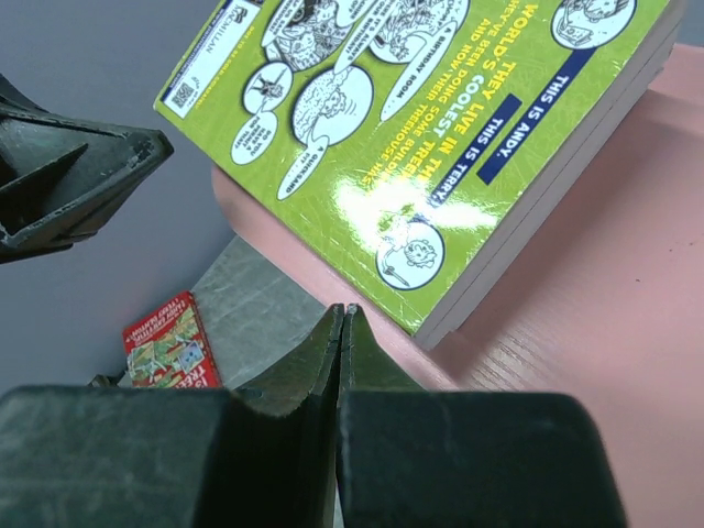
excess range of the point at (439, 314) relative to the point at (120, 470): 10.7 cm
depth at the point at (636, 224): 15.9 cm
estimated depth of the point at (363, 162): 15.6 cm
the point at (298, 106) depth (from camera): 18.0 cm
